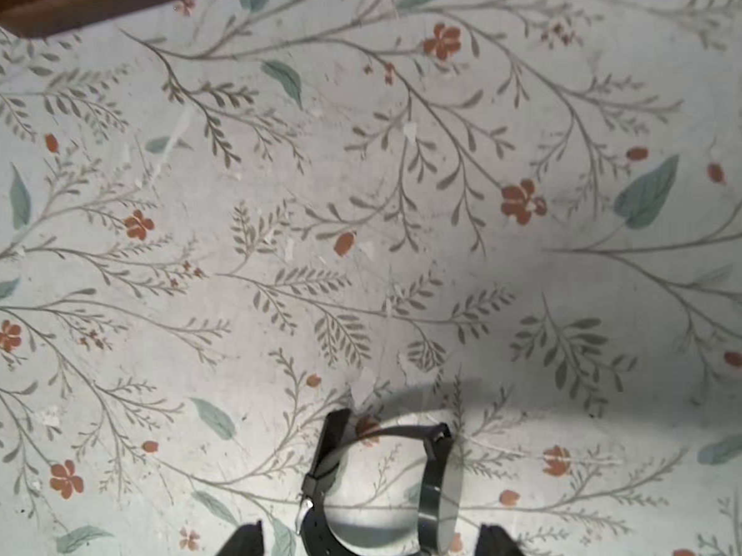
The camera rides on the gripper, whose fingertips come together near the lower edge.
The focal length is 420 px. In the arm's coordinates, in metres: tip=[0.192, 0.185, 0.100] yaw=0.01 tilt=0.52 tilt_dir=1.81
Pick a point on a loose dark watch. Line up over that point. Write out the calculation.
Loose dark watch: pixel (377, 508)
Where the gripper would land: (404, 442)
Offset right in the picture: about -0.012 m
Offset up in the picture: about -0.028 m
Picture right, in the arm's axes = (cos(yaw), sin(yaw)) = (cos(0.01), sin(0.01)) = (1.000, 0.010)
Picture up, in the arm's axes = (-sin(yaw), cos(yaw)) = (-0.010, 1.000)
Move = offset right * picture right + offset up * picture up = -0.012 * (1.000, 0.010) + (-0.028) * (-0.010, 1.000) = (-0.012, -0.028) m
New position = tip + move = (0.192, 0.185) + (-0.012, -0.028) = (0.180, 0.157) m
Distance to move = sqrt((-0.012)^2 + (-0.028)^2) = 0.030 m
Lined up to begin with (within 0.02 m)? 0.030 >= 0.02, so no
